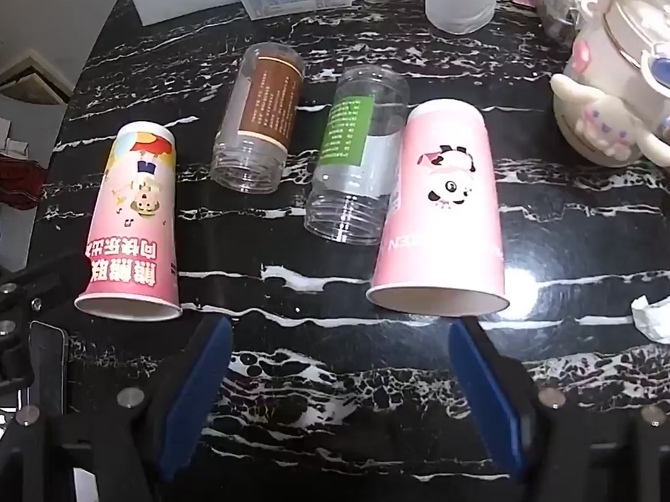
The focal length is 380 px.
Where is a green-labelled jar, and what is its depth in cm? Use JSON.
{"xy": [352, 162], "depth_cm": 24.9}
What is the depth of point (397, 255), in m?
0.211
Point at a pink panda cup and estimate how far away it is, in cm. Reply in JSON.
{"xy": [442, 218], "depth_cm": 20.7}
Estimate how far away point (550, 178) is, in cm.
28.0
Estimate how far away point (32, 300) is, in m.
0.103
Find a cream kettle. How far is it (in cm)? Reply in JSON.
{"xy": [647, 50], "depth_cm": 15.0}
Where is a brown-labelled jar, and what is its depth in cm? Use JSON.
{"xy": [258, 124], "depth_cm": 27.6}
